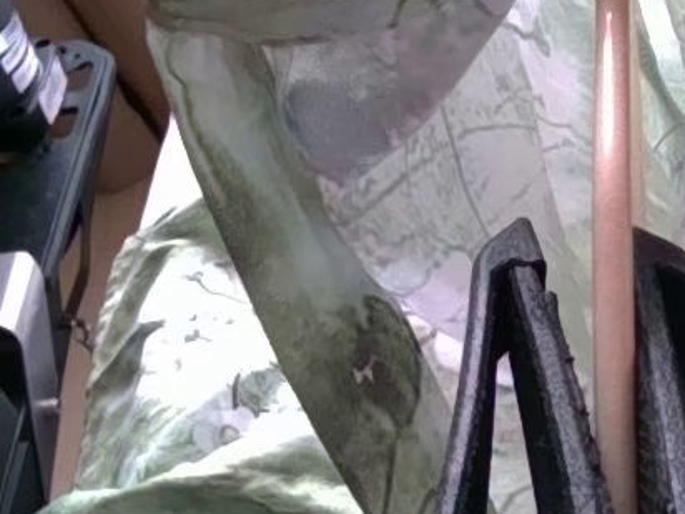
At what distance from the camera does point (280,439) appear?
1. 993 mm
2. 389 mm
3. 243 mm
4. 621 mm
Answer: 2.
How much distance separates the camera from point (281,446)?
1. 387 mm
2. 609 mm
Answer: 1.
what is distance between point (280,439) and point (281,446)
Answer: 3 mm.
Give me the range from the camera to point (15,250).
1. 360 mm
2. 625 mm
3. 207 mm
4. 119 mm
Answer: 2.
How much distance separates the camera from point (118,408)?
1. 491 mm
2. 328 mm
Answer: 1.
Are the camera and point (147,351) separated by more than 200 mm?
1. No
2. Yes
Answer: 2.
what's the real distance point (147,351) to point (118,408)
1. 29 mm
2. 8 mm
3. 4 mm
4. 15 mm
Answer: 1.
